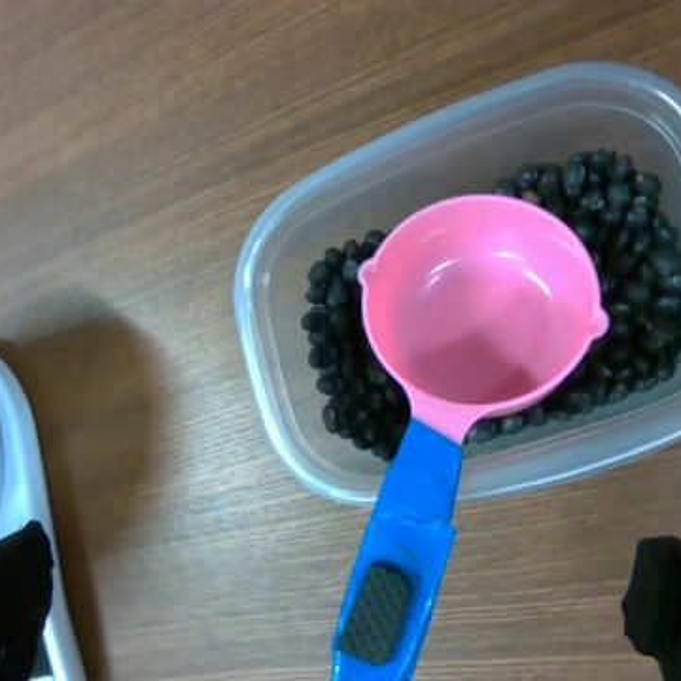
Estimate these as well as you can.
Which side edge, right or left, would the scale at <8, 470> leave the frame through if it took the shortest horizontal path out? left
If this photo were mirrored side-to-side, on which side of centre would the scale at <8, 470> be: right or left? right
